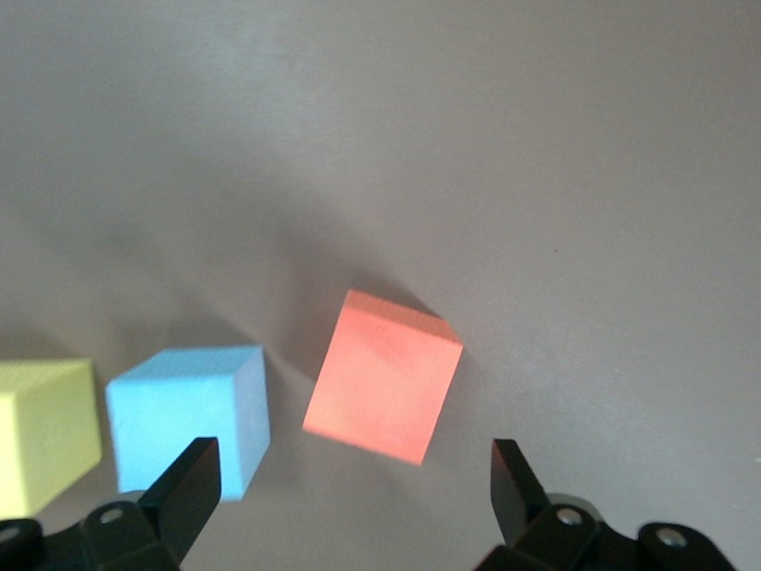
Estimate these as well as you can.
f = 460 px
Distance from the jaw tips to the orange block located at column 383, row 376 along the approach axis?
approximately 52 millimetres
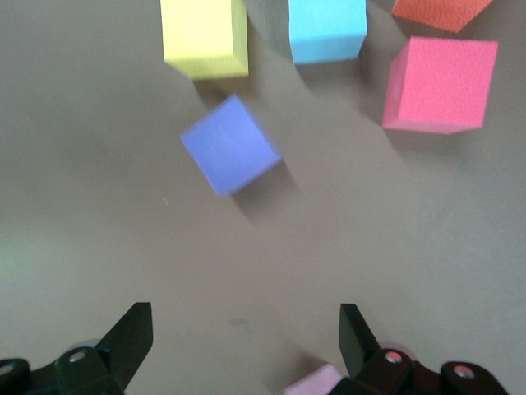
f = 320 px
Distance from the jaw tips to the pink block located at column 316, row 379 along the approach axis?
approximately 160 millimetres
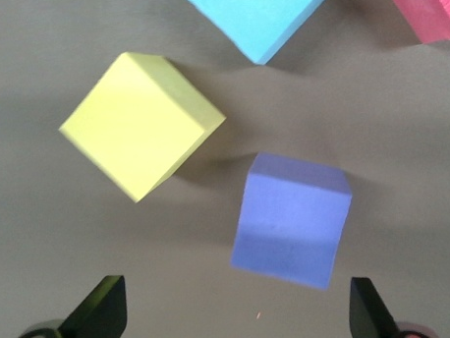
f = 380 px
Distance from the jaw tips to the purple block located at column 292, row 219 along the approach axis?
approximately 55 millimetres
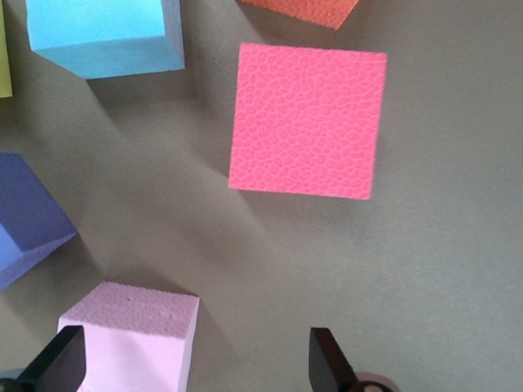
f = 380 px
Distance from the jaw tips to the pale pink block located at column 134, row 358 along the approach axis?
approximately 7 millimetres
